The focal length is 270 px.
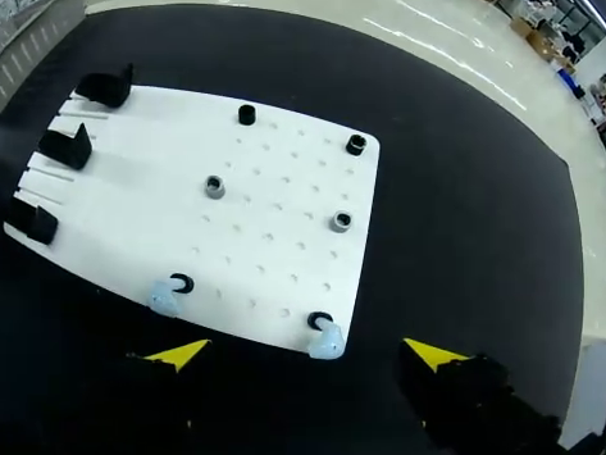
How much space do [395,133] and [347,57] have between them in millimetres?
106

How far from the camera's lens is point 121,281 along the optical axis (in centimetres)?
13.7

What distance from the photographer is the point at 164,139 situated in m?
0.169

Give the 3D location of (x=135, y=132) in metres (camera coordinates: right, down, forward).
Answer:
(-0.126, -0.074, 0.167)

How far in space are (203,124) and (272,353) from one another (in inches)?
6.30

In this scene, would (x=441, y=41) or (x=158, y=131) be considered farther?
(x=441, y=41)

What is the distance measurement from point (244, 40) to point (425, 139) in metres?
0.204

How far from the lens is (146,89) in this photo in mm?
181

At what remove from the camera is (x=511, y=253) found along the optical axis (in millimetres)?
201

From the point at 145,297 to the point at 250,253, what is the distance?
0.070m

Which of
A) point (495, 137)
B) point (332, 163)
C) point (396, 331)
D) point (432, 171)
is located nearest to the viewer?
point (396, 331)

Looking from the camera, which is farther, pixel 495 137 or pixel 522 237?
pixel 495 137

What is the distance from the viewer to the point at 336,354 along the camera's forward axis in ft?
0.375

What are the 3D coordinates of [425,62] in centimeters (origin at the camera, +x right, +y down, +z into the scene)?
(15.0, -21.2, 26.9)

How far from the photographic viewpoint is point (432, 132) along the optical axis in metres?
0.223

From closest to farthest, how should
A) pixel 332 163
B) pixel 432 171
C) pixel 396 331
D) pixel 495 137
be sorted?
pixel 396 331
pixel 332 163
pixel 432 171
pixel 495 137

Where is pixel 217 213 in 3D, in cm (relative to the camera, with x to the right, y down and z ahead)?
(-5.2, -0.9, 15.9)

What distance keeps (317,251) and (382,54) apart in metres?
0.245

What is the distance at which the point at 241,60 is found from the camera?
212mm

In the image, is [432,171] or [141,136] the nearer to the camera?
[141,136]

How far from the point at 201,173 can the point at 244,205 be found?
3.7cm

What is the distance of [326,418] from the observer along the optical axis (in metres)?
0.135

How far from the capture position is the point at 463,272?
183 millimetres
